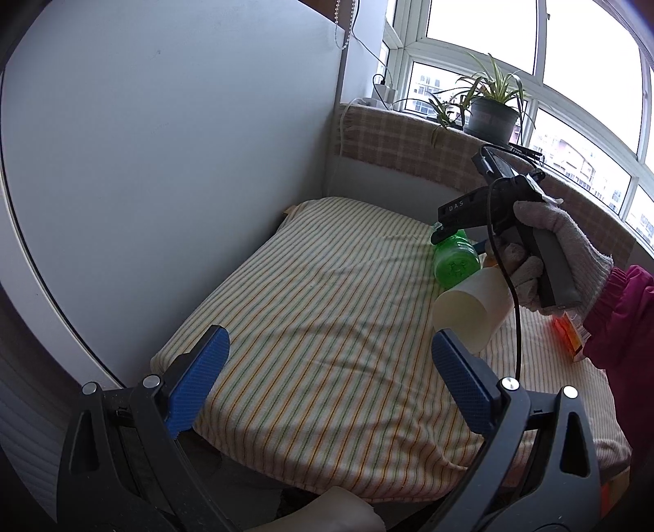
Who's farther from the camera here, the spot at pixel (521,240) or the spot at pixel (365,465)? spot at pixel (521,240)
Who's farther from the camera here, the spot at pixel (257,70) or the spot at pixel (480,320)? spot at pixel (257,70)
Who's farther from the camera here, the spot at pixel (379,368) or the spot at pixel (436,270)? spot at pixel (436,270)
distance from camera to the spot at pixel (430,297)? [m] 0.292
